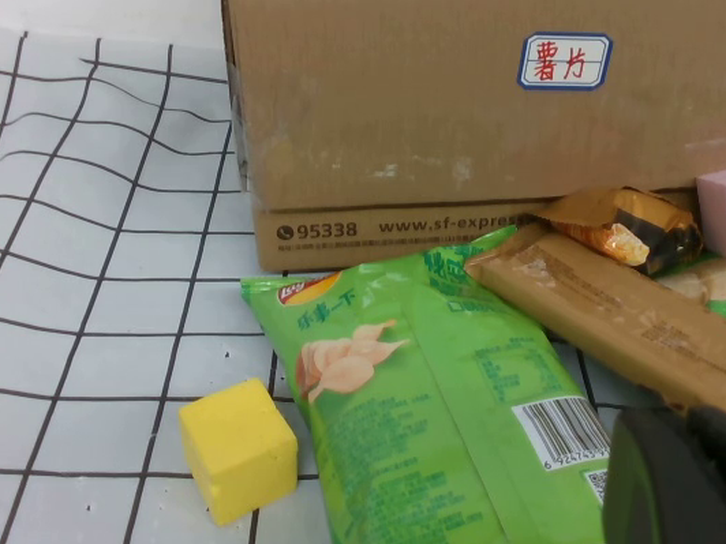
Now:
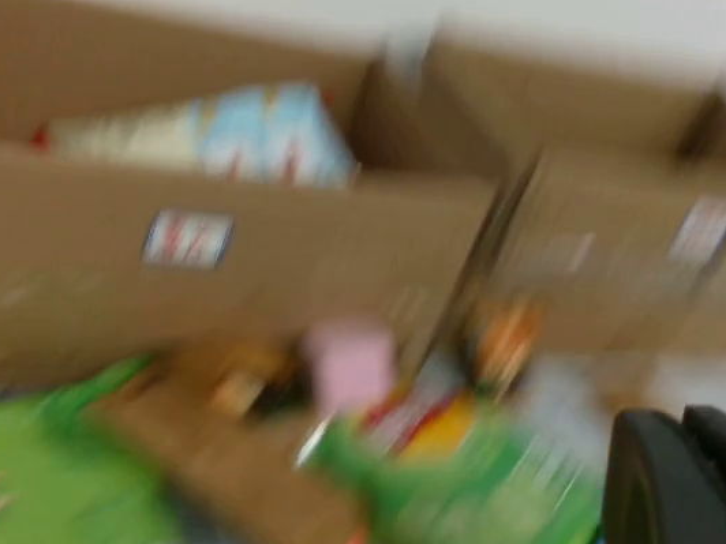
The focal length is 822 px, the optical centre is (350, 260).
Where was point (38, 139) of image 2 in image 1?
hidden
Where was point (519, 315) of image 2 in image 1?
out of view
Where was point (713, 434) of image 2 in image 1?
on the gripper
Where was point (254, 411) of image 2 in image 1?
[650, 264]
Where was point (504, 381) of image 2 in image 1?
out of view
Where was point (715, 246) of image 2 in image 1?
out of view
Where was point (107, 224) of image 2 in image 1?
[476, 55]
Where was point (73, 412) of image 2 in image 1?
[454, 268]
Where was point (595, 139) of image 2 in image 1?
out of view
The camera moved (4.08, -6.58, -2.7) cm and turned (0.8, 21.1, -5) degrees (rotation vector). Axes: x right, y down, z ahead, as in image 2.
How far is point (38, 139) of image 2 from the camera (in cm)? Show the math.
In image 1: hidden, so can't triangulate
Depth ≈ 56.2 cm
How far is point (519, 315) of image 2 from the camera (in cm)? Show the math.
In image 1: out of view, so can't triangulate
Depth ≈ 53.6 cm
